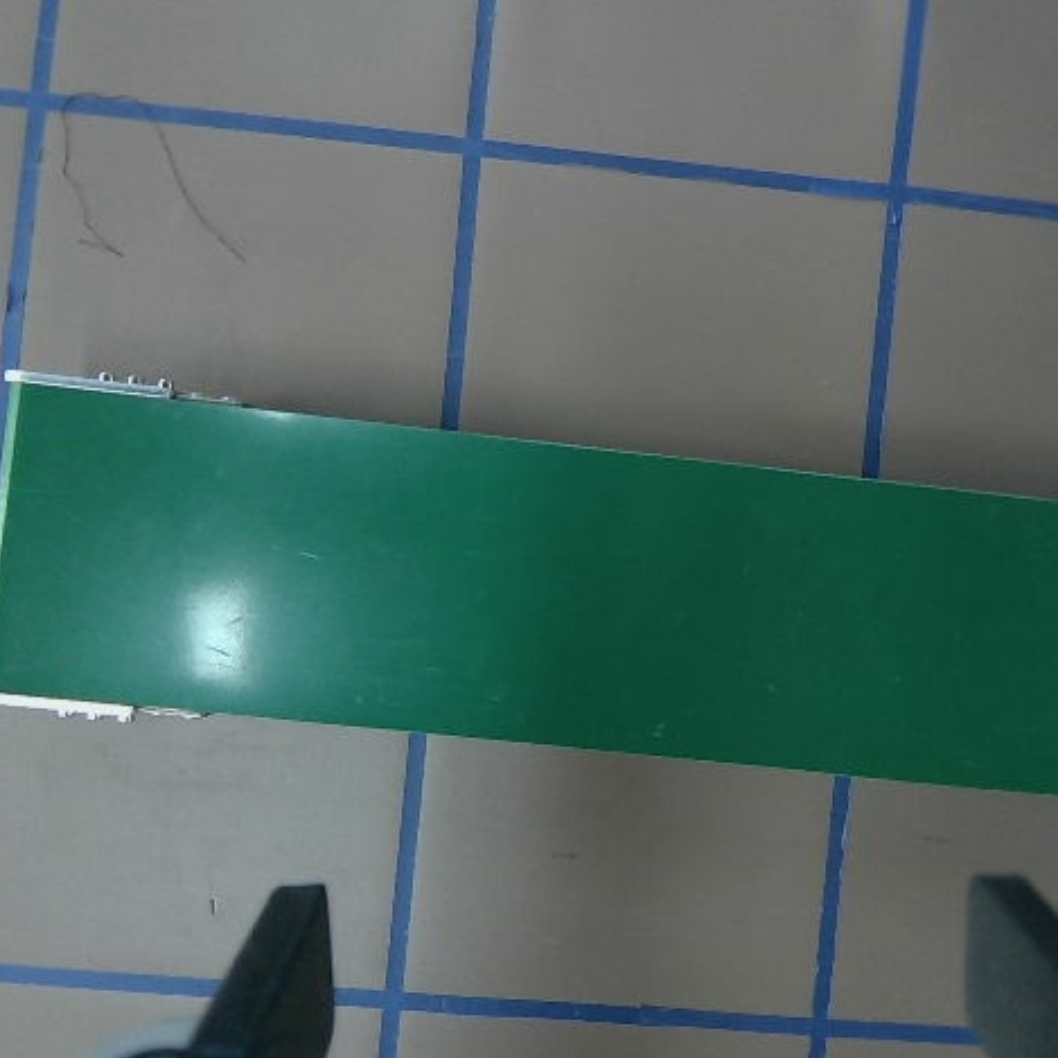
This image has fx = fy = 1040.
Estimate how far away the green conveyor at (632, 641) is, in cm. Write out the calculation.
Physical size ≈ 14.6 cm
Edges: (623, 750), (649, 456)
Size in pixels = sqrt((649 - 623)^2 + (750 - 456)^2) = 295 px
Distance from the camera = focal length * physical size / size in pixels = 1040 * 14.6 / 295 = 51.5 cm
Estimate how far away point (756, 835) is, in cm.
59.0
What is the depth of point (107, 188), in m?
0.579
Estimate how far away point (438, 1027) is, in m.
0.579
